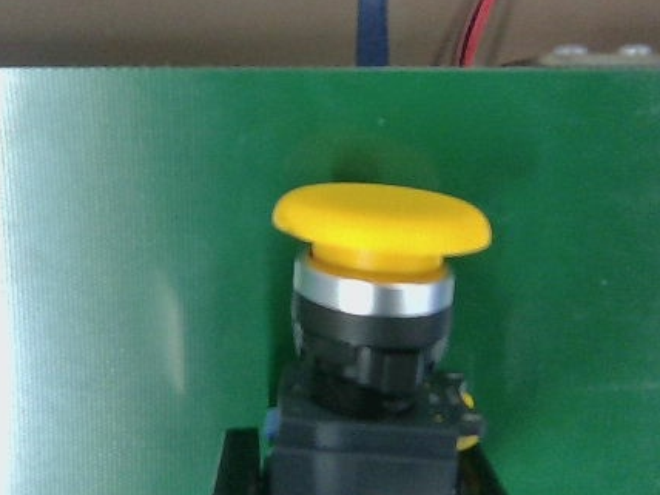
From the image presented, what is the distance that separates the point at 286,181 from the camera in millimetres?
160

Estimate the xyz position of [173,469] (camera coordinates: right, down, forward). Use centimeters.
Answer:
(-3.7, 5.3, 17.1)

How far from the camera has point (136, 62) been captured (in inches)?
8.78

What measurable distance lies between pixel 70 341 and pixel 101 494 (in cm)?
3.8

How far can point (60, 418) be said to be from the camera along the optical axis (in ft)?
0.552

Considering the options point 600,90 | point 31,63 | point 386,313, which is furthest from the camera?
point 31,63

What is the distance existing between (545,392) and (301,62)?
0.121 m

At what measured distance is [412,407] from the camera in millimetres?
141

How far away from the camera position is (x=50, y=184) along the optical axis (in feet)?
0.520

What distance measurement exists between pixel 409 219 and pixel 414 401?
0.036m

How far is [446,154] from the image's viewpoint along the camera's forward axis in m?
0.159

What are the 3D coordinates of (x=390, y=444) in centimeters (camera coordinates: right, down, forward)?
(1.1, 3.6, 13.5)

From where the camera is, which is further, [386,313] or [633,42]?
[633,42]

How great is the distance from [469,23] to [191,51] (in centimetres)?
8.7

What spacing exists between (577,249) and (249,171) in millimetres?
76

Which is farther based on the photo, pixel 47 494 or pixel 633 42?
pixel 633 42

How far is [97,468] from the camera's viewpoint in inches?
6.72

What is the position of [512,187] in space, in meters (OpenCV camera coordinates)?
(0.041, -0.013, 0.161)

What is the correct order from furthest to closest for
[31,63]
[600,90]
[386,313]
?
[31,63] → [600,90] → [386,313]

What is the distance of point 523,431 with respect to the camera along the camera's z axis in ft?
0.564

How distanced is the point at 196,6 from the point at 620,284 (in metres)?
0.146

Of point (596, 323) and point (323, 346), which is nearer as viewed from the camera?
point (323, 346)

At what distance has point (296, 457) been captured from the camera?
135 mm
